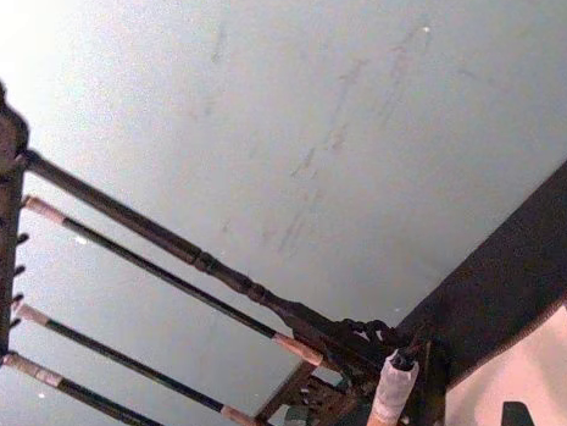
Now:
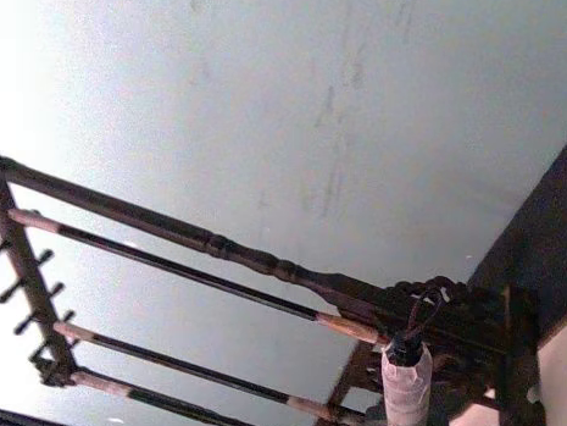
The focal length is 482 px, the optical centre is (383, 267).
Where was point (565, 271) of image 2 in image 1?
[475, 333]
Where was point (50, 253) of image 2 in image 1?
[26, 236]
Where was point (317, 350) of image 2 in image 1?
[238, 373]
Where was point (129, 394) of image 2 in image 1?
[59, 385]
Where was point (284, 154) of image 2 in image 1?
[258, 192]
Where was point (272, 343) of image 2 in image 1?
[195, 359]
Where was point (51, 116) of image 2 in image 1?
[44, 111]
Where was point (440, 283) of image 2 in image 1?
[377, 326]
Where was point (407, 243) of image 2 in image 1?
[347, 289]
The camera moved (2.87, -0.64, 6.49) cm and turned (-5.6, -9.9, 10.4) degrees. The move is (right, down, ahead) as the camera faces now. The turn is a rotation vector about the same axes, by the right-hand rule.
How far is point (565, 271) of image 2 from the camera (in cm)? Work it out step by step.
Match in image 1: (475, 333)
Lens distortion: small
With the camera's turn undone = (475, 333) rotated by (5.6, 9.9, -10.4) degrees = (571, 262)
Shift in y = 262 - 271 = -9 px, too small to triangulate
Depth: about 30.2 cm
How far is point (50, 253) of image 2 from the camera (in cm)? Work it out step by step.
Match in image 1: (26, 236)
Lens distortion: small
With the camera's turn undone = (26, 236) rotated by (5.6, 9.9, -10.4) degrees = (136, 246)
Shift in x = 136 - 50 = 86 px
Pixels from centre = 136 - 383 = -247 px
Depth = (focal length * move right - pixels from centre * move ahead) / shift = (482 * 2.87 - (-247) * 6.49) / 86 = (1383.34 - (-1603.03)) / 86 = 2986.37 / 86 = 34.7 cm
